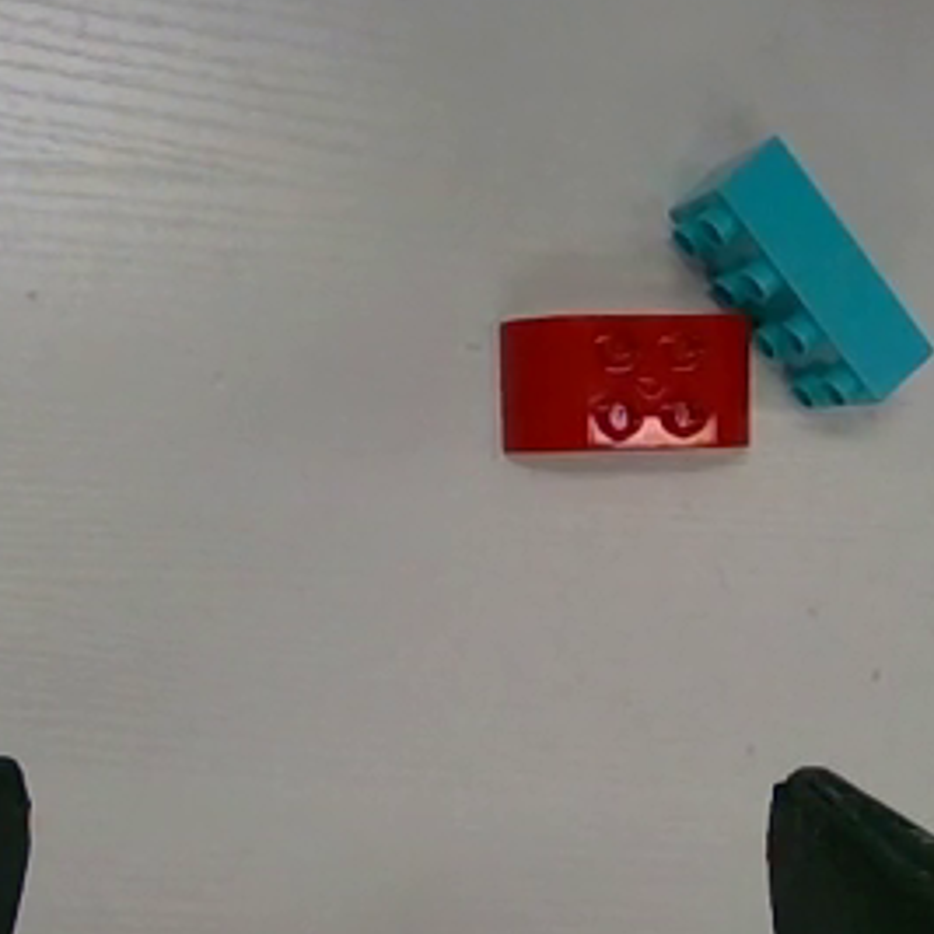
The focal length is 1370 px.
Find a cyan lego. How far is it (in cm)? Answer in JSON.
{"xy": [757, 229], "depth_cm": 30.7}
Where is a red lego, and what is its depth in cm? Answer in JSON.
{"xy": [585, 379], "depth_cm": 31.6}
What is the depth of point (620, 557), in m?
0.34
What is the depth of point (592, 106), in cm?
32.7
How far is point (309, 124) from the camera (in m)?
0.31
